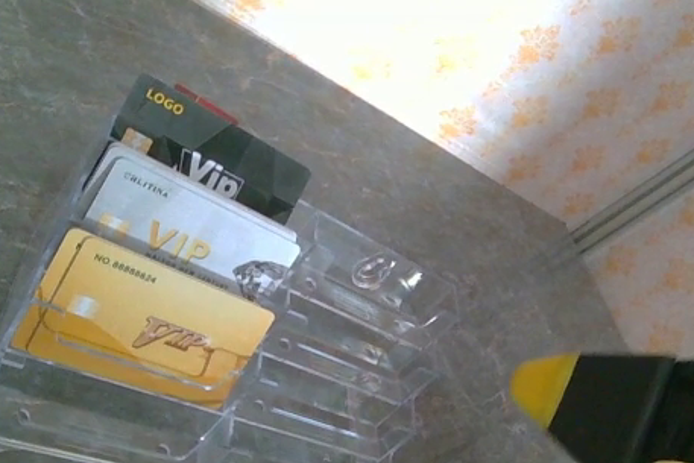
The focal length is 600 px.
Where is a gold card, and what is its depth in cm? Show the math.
Position in the image: (120, 318)
Opposite edges: (39, 284), (239, 370)
Apparent size = √((239 − 39)² + (370 − 284)²) = 218 px
Physical size ≈ 9.5 cm
Depth = focal length × physical size ÷ apparent size = 600 × 9.5 ÷ 218 = 26.1 cm
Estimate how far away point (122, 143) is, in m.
0.24
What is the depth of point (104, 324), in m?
0.24
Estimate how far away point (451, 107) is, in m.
0.70
